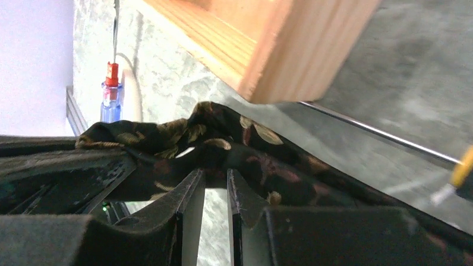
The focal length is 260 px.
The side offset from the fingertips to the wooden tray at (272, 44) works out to 0.8 in to the right.
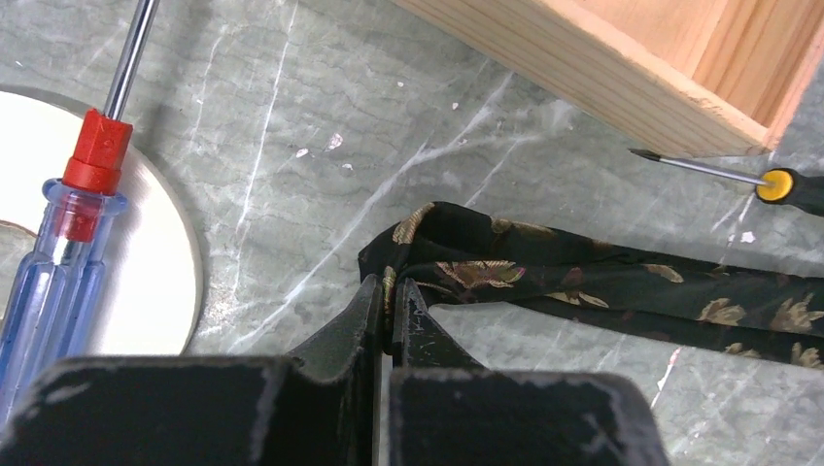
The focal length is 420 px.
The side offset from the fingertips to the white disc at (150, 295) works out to 3.3 in to the left.
